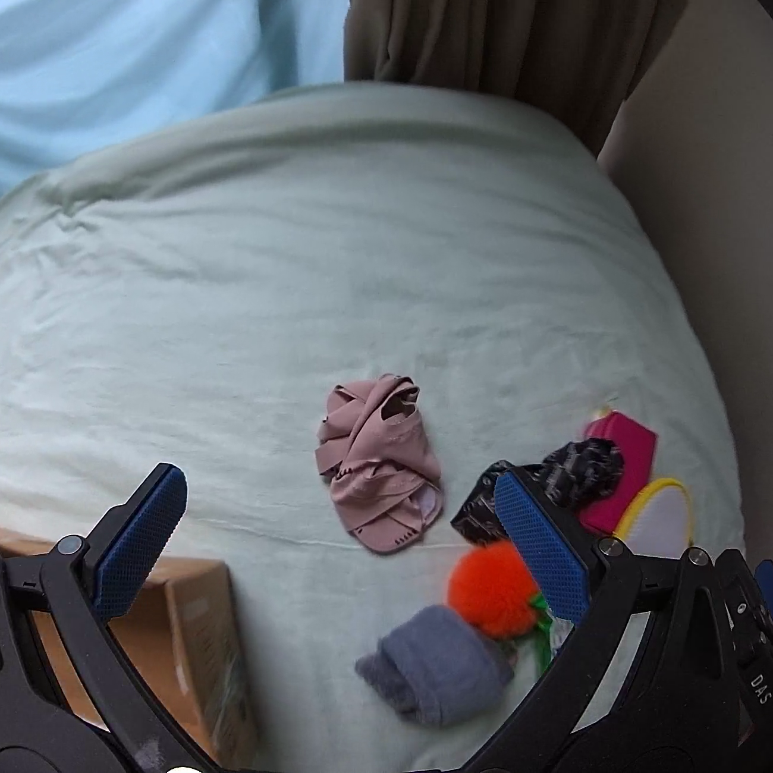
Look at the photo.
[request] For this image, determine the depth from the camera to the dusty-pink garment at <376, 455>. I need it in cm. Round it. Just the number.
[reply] 23
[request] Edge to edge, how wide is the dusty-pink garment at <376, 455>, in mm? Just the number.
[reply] 69
